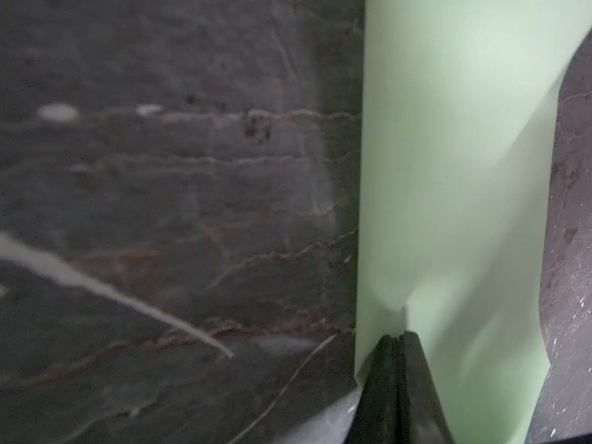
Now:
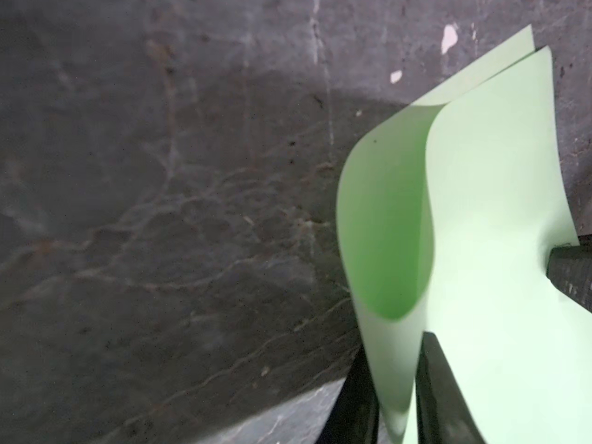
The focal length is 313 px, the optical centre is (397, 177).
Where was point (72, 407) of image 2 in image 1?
[219, 47]
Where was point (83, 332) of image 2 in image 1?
out of view
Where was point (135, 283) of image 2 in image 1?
out of view
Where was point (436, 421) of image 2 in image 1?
on the gripper
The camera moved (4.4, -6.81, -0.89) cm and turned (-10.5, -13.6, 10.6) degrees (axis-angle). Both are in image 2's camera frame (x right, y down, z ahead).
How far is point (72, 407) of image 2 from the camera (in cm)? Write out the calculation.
Same point in image 1: (219, 47)
Lens distortion: small, but non-square pixels can throw off triangulation
Estimated depth ≈ 6.2 cm
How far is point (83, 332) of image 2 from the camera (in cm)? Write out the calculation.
Same point in image 1: out of view, so can't triangulate
Estimated depth ≈ 5.9 cm
